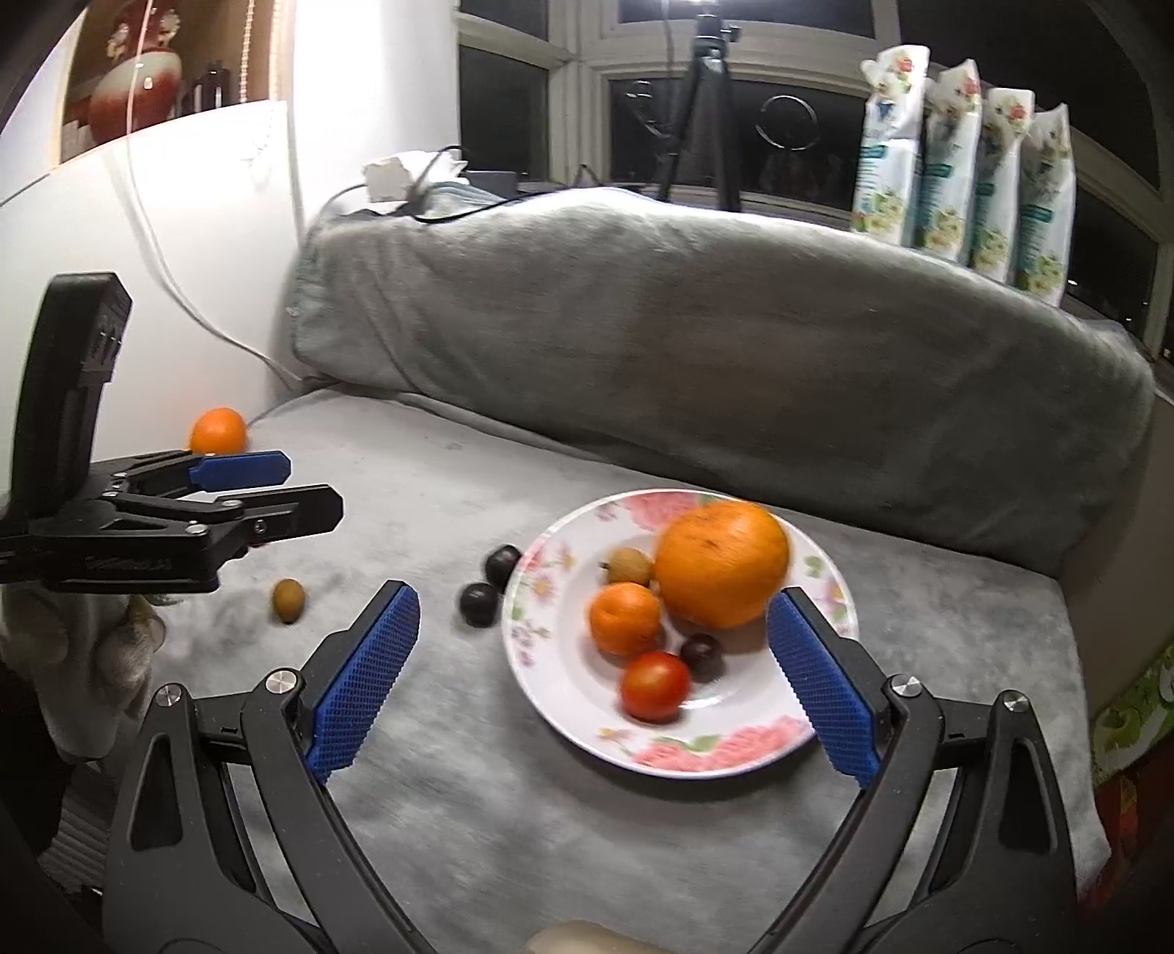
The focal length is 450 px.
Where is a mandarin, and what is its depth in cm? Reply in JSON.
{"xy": [626, 618], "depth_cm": 20.3}
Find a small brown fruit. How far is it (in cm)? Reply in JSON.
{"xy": [629, 566], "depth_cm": 23.9}
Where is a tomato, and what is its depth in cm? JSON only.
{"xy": [655, 685], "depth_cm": 17.8}
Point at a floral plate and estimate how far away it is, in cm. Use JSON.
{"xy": [681, 754], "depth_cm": 15.3}
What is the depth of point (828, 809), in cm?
13.7
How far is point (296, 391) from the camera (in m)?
0.476
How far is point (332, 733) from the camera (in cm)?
6.0
